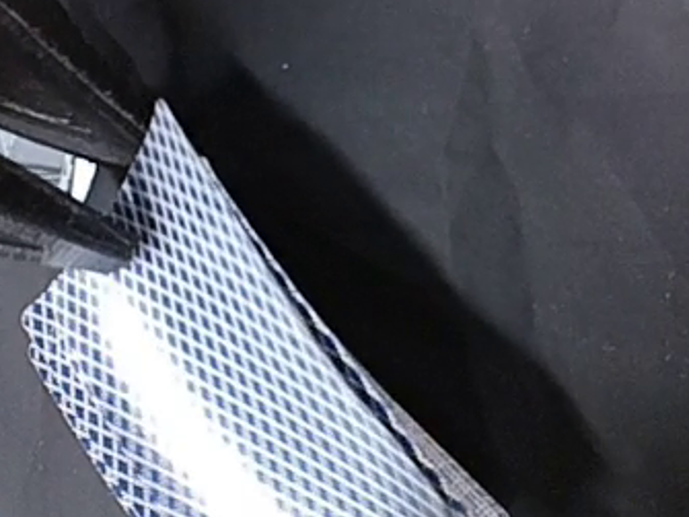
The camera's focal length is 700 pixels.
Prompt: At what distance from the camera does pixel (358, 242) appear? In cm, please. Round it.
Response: Roughly 13 centimeters.

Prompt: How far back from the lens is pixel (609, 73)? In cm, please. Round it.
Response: It's 10 centimeters away.

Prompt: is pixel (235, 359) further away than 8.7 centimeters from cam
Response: Yep.

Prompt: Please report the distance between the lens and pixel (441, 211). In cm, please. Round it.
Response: About 12 centimeters from the camera.

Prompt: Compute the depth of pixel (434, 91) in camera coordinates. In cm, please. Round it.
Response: Around 11 centimeters.

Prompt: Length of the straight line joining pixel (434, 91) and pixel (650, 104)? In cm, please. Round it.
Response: My estimate is 4 centimeters.

